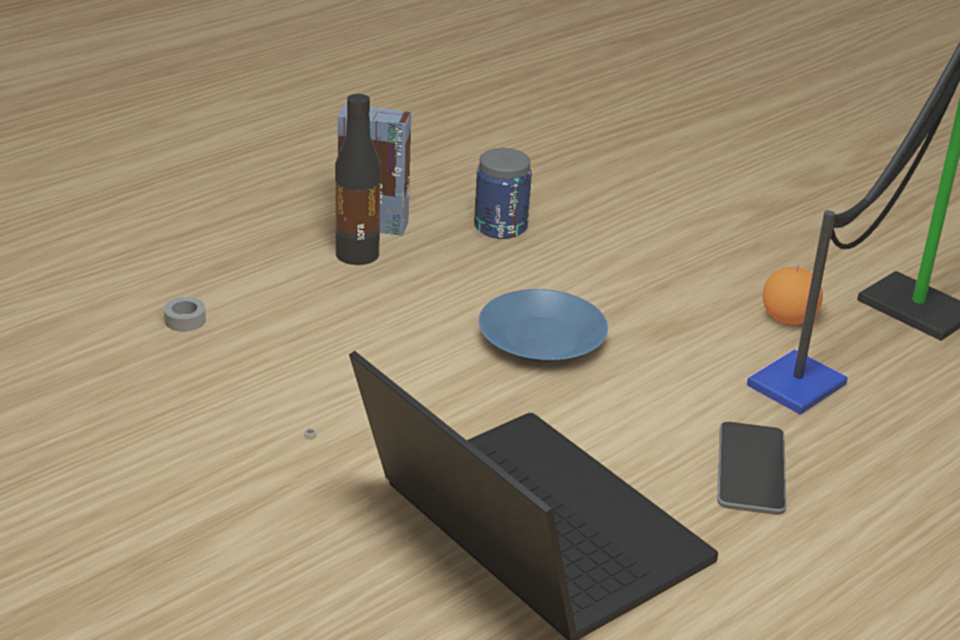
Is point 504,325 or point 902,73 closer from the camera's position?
point 504,325

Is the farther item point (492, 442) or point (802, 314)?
point (802, 314)

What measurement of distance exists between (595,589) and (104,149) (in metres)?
1.163

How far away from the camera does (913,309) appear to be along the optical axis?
205.0 cm

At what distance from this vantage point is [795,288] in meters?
1.989

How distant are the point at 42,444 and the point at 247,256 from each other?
0.462 m

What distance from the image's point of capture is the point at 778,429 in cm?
182.4

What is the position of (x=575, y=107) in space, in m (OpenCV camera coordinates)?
(0.156, -0.347, 2.559)

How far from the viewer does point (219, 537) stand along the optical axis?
1630 mm

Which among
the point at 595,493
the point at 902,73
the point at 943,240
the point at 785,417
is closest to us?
the point at 595,493

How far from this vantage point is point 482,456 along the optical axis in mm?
1454

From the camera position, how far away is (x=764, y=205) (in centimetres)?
230.5

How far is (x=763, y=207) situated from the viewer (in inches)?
90.54

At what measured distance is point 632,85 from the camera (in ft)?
8.674

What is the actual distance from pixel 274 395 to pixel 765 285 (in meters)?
0.649

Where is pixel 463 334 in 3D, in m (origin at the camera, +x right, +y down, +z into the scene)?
(-0.021, 0.018, 1.976)

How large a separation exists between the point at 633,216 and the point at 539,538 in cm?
90.6

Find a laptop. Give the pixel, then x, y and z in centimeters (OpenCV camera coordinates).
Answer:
[519,528], at (3.7, 19.5, 146.6)
